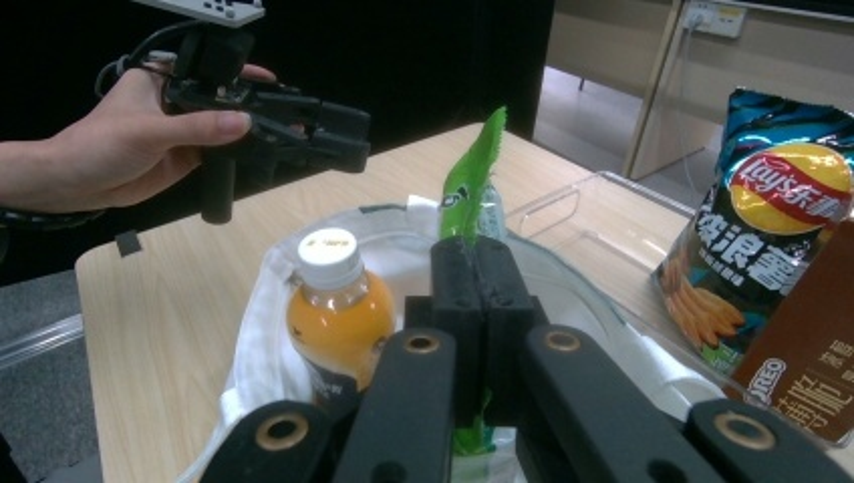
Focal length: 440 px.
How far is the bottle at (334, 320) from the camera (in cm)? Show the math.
Actual size ≈ 5.7 cm
Edge pixels: (290, 338), (392, 299)
Size in the image = sqrt((392 - 290)^2 + (338 - 299)^2) = 109 px
Depth = focal length * actual size / size in the image = 440 * 5.7 / 109 = 23.0 cm
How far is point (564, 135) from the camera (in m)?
2.129
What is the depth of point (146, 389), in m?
0.347
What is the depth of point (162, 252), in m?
0.478
